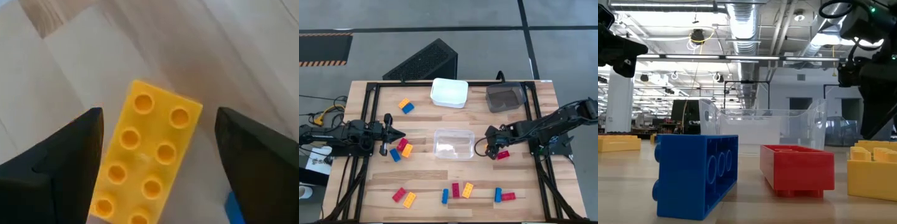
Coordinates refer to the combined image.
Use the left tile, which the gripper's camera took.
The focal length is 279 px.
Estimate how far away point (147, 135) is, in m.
0.116
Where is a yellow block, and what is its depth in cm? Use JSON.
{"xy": [144, 157], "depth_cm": 11.6}
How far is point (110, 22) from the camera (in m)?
0.142
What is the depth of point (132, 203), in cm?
11.8
